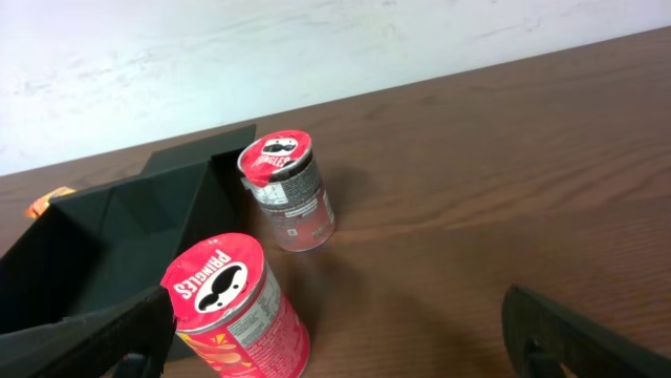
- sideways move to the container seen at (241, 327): 5.1 centimetres left
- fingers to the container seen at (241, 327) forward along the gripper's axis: 6.8 centimetres
